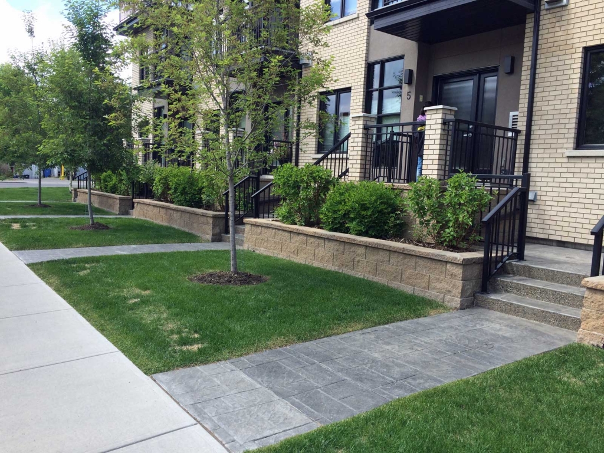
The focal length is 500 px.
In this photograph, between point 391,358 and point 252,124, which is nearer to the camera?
point 391,358

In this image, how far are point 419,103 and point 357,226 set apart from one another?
13.7 feet

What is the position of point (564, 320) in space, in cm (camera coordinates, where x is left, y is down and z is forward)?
(-282, 101, 535)

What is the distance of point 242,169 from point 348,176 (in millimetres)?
3420

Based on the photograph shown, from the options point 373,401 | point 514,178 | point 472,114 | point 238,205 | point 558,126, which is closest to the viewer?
point 373,401

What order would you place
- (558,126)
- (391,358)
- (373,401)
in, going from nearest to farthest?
(373,401) → (391,358) → (558,126)

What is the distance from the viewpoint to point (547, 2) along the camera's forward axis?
8.02 meters

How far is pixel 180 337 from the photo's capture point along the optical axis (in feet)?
15.8

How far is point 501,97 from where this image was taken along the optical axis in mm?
9031

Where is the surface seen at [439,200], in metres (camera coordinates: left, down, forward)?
(-1.89, -0.36, 6.82)

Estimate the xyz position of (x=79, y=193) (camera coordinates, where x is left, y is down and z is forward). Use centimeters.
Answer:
(908, -136, 2031)

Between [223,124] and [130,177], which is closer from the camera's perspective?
[223,124]

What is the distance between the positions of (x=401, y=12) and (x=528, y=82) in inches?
103

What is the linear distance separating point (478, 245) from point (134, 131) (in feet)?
28.3

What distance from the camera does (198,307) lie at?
5.75 metres

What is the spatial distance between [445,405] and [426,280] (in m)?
3.09

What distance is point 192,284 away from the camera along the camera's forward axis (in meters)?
6.83

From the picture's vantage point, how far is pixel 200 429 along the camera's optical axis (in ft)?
10.5

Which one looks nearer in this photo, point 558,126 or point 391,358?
point 391,358

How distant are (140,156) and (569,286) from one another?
598 inches

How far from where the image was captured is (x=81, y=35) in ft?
38.0

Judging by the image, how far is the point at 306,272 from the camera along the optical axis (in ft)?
25.5

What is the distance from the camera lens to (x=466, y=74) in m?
9.83
